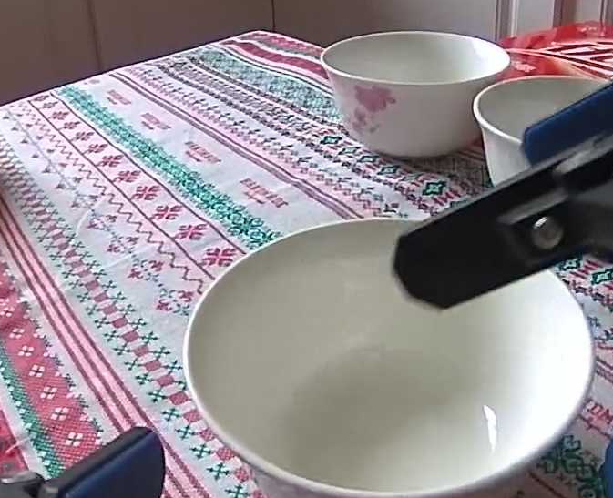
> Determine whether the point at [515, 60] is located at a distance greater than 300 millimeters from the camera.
yes
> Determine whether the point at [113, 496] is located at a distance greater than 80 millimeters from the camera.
yes
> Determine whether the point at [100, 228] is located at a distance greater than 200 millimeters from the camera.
yes
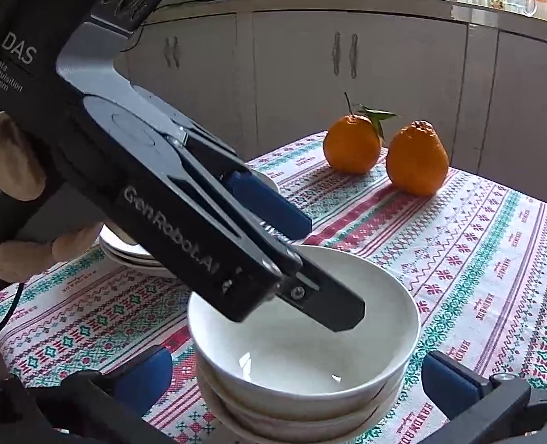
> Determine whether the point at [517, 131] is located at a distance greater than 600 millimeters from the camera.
yes
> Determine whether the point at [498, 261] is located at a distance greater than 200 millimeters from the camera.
yes
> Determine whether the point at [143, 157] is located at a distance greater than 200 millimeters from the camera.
no
